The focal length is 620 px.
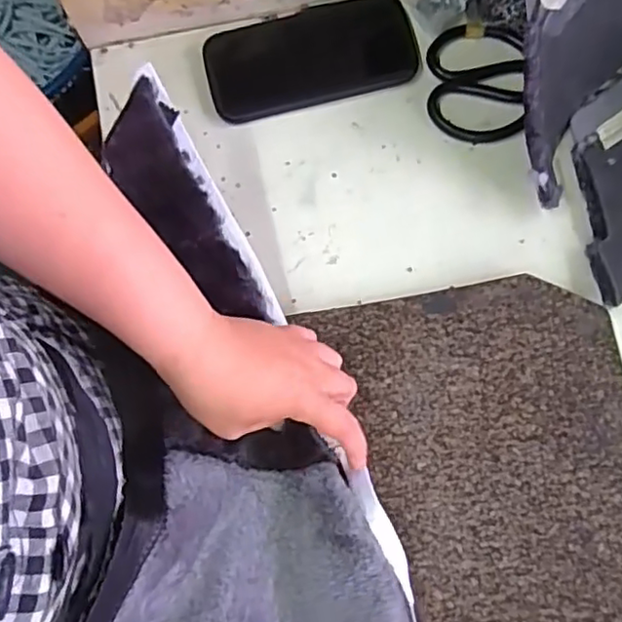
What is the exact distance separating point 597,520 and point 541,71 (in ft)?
1.033

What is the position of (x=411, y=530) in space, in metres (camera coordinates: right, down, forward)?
(0.071, 0.153, 0.427)

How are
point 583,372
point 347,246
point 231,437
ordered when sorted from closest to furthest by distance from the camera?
point 231,437 < point 583,372 < point 347,246

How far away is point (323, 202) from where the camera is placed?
0.506m

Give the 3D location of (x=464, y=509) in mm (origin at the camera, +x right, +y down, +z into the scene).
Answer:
(108, 139, 428)

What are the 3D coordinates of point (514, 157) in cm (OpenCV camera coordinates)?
(16.5, -12.4, 50.2)

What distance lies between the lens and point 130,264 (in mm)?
340

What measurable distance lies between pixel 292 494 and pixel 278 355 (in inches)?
4.10

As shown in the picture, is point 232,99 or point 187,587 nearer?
point 187,587

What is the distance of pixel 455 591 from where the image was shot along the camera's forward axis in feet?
1.363

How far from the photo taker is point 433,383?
1.476 ft

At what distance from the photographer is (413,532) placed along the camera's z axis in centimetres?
42.7

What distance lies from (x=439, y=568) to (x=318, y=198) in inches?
11.56

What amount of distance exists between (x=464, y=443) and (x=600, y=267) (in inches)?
6.68

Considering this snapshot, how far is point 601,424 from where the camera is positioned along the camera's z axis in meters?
0.437

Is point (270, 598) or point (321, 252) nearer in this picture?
point (270, 598)

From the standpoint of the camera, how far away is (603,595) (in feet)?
1.345

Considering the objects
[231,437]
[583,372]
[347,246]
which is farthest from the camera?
[347,246]

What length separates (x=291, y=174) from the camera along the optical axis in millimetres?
512

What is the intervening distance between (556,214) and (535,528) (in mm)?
242

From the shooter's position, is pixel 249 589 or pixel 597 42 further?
pixel 597 42

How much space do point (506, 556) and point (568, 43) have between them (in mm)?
369

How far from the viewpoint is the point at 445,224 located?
0.494 metres
